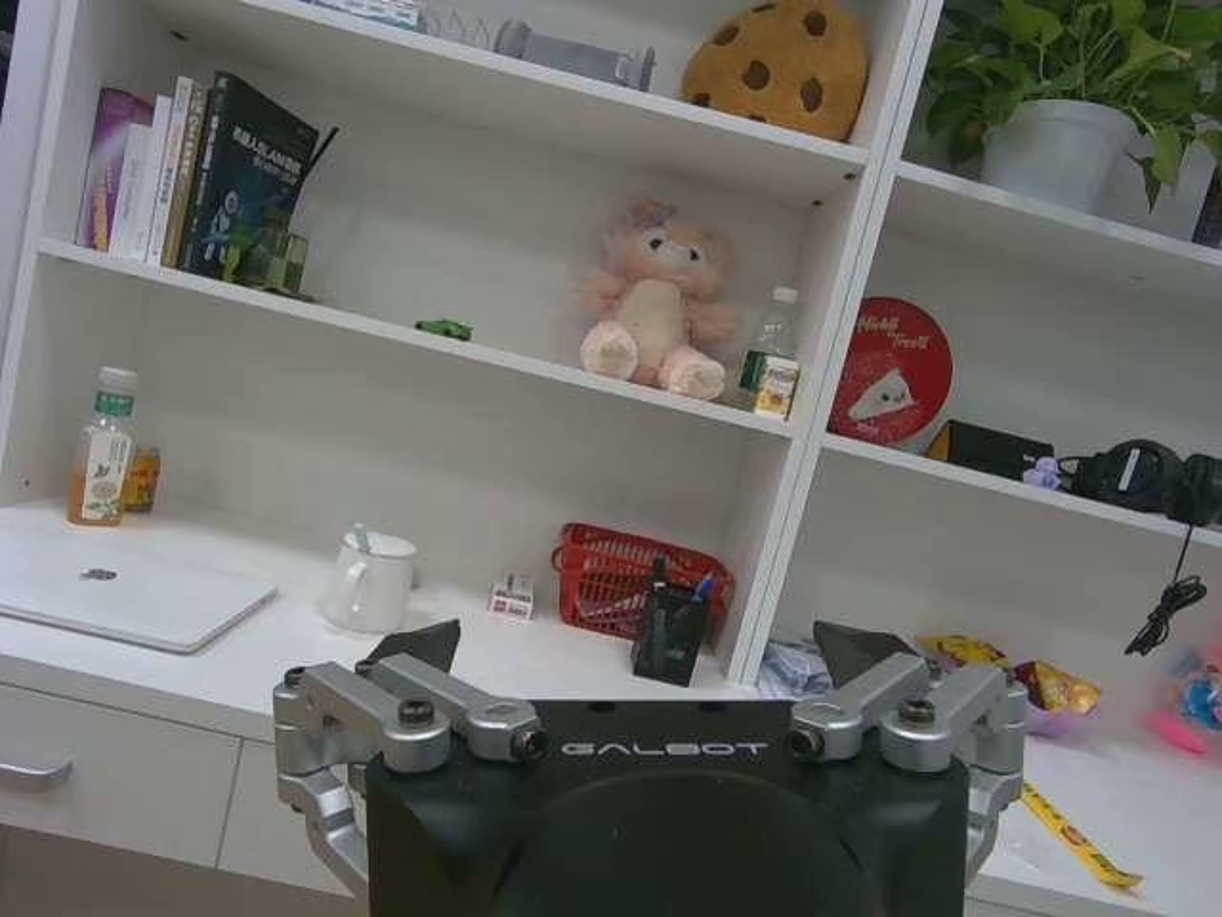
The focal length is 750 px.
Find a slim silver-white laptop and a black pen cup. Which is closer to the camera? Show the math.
Slim silver-white laptop: pixel (125, 591), depth ≈ 76.1 cm
Black pen cup: pixel (671, 635), depth ≈ 91.0 cm
Depths: 76.1 < 91.0
Answer: slim silver-white laptop
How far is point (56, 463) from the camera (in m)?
1.028
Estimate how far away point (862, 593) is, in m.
1.218
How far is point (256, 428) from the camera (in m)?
1.171
